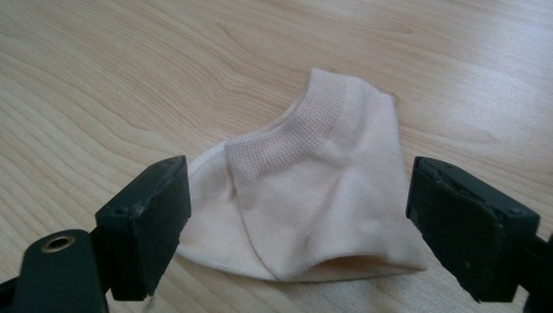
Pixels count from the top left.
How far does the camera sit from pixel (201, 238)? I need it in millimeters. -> roughly 125 mm
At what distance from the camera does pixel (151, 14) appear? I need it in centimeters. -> roughly 21.9 cm
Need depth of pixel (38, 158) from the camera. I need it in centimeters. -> roughly 15.4 cm
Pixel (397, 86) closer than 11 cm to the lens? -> nope
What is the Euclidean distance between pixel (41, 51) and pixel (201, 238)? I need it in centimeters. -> roughly 19.4 cm
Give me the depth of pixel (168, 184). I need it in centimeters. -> roughly 8.0 cm
